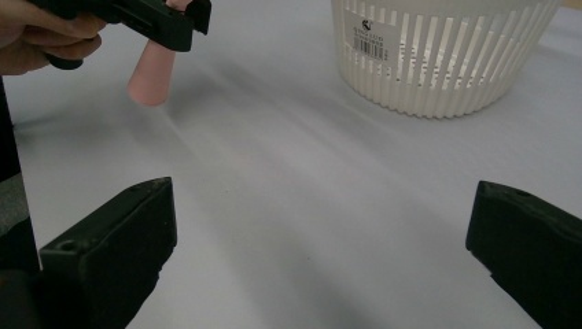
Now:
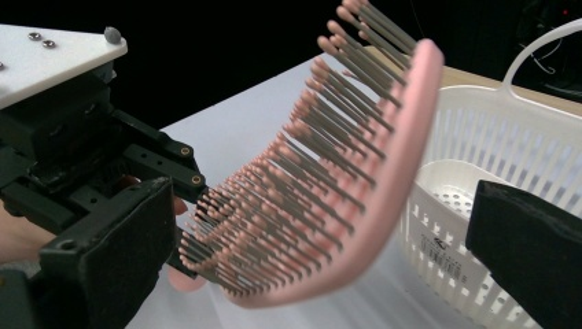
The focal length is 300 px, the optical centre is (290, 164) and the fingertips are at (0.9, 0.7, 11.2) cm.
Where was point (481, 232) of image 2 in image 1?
out of view
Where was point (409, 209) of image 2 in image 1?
[343, 6]
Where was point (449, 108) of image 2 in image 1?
out of view
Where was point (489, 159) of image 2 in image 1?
out of view
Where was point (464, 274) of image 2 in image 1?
[385, 48]
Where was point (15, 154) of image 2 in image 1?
out of view
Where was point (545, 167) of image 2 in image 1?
out of view
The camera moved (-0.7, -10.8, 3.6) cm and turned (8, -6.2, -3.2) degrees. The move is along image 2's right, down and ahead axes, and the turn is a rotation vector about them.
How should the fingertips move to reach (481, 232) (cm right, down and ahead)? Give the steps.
In image 1: out of view, so can't triangulate
Depth by eye ≈ 8.4 cm
Right of the camera = (x − centre x) × depth / focal length = (481 − 290) × 8.4 / 300 = 5.3 cm
Down from the camera = (y − centre y) × depth / focal length = (232 − 164) × 8.4 / 300 = 1.9 cm
From the fingertips = (right, down, depth) − fingertips = (5.3, 1.9, 8.4) − (0.9, 0.7, 11.2) = (4.4, 1.2, -2.8) cm
Would closing now pinch that exact spot? maybe
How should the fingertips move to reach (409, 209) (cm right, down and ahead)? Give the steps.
In image 1: (343, 6)
Lens distortion: small
With the camera's turn undone = (343, 6) rotated by (-8, 6.2, 3.2) degrees = (380, 57)
Parallax in y = 57 − 209 = -152 px
Pixels from centre = 57 − 164 = -107 px
Depth = (focal length × move down − pixels from centre × move ahead) / parallax = (300 × (-10.8) − (-107) × 3.6) / (-152) = (-3240 − (-385.2)) / (-152) = -2854.8 / (-152) = 18.8 cm
Right of the camera = (x − centre x) × depth / focal length = (409 − 290) × 18.8 / 300 = 7.5 cm
Down from the camera = (y − centre y) × depth / focal length = (209 − 164) × 18.8 / 300 = 2.8 cm
From the fingertips = (right, down, depth) − fingertips = (7.5, 2.8, 18.8) − (0.9, 0.7, 11.2) = (6.6, 2.1, 7.6) cm
Would closing now pinch that exact spot? no
